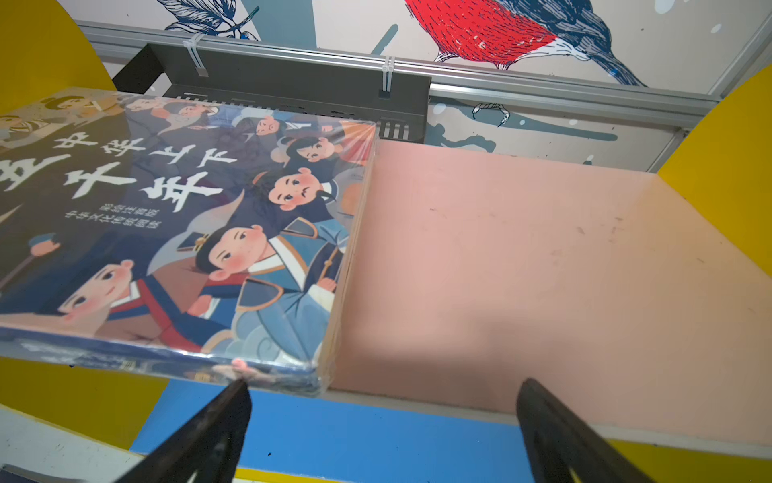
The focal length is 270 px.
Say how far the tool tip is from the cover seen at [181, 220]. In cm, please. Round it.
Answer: 11 centimetres
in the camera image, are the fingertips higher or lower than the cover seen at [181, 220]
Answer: lower
